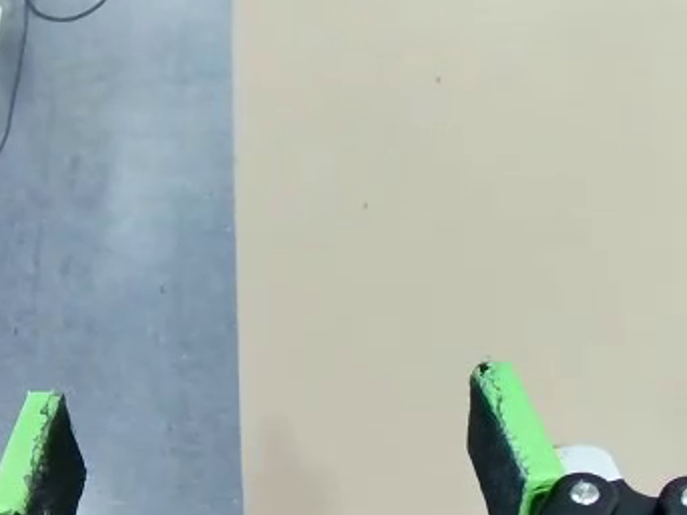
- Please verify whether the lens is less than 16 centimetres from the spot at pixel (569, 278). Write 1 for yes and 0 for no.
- 0
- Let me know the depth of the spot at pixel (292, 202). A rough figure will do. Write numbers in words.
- forty-two centimetres
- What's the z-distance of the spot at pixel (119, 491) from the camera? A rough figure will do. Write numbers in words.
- one hundred twenty-five centimetres
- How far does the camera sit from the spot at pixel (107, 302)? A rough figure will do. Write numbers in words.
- one hundred thirty-six centimetres
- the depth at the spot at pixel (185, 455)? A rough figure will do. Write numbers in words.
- one hundred twenty-six centimetres
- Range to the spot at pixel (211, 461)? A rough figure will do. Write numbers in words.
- one hundred twenty-six centimetres
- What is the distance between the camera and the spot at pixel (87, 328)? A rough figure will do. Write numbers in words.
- one hundred thirty-four centimetres
